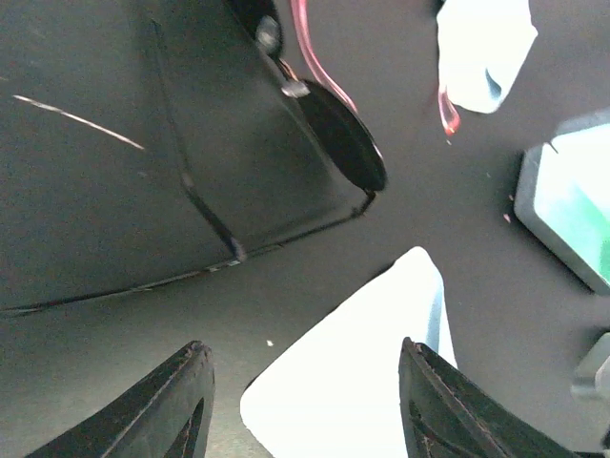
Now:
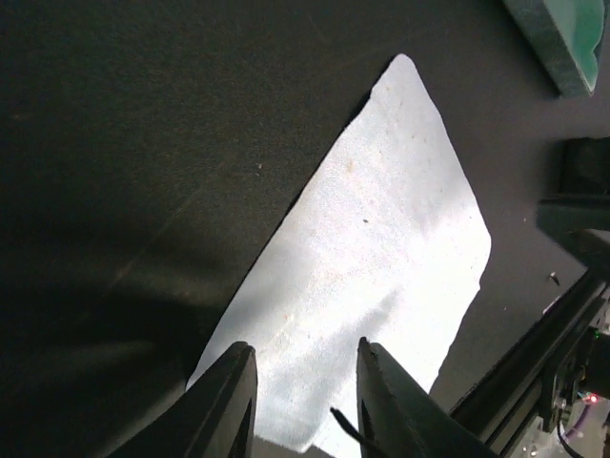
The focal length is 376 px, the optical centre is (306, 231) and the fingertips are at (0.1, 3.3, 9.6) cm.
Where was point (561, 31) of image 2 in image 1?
[586, 260]
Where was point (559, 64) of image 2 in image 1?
[584, 272]
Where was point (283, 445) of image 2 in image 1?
out of view
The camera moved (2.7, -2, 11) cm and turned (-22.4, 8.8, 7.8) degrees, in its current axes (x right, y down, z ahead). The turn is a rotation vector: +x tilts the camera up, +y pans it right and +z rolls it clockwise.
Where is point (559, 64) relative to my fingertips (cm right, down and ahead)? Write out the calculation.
Same point in image 1: (584, 272)
Lens distortion: small
With the camera's turn undone = (584, 272) rotated by (22.4, -8.8, -7.8) degrees = (507, 92)
Disparity in x = 507 - 559 = -52 px
Pixels from centre = 507 - 306 = 201 px
Depth = (focal length * move right - pixels from centre * move ahead) / disparity = (376 * 2.7 - 201 * 11) / (-52) = (1015.2 - 2211) / (-52) = -1195.8 / (-52) = 23.0 cm
Right of the camera ~ 15.7 cm
Down from the camera ~ -10.3 cm
From the fingertips = (right, down, depth) - fingertips = (15.7, -10.3, 23.0) - (0.1, 3.3, 9.6) = (15.6, -13.6, 13.4) cm
Between the fingers? no
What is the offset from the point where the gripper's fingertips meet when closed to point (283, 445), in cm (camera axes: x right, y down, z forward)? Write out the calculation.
Same point in image 1: out of view, so can't triangulate
Depth by eye ~ 12.4 cm
Right of the camera = (x - centre x) * depth / focal length = (283 - 306) * 12.4 / 376 = -0.8 cm
Down from the camera = (y - centre y) * depth / focal length = (445 - 231) * 12.4 / 376 = 7.1 cm
From the fingertips = (right, down, depth) - fingertips = (-0.8, 7.1, 12.4) - (0.1, 3.3, 9.6) = (-0.9, 3.8, 2.8) cm
Between the fingers? no
